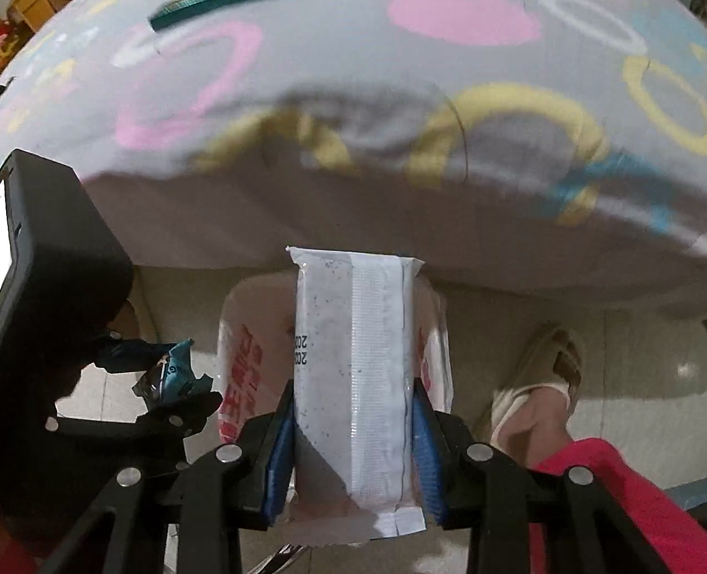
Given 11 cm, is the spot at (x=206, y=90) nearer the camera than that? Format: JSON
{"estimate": false}

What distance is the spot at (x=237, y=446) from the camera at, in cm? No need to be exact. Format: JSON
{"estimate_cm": 8}

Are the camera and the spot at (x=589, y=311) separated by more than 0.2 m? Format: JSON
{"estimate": true}

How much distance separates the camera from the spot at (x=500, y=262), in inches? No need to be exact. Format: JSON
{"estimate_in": 11}

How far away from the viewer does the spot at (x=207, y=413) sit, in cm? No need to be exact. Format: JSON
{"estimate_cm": 16}

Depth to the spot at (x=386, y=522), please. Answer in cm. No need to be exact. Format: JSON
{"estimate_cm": 10}

